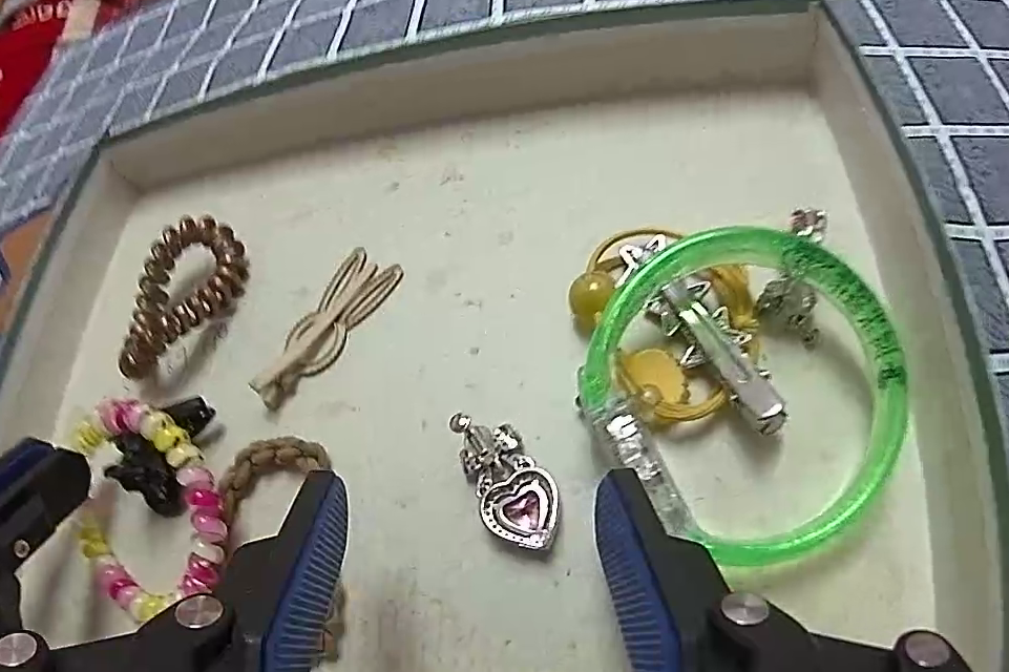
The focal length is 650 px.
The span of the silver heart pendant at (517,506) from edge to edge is 1.9 centimetres.
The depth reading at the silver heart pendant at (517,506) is 14.5 centimetres.
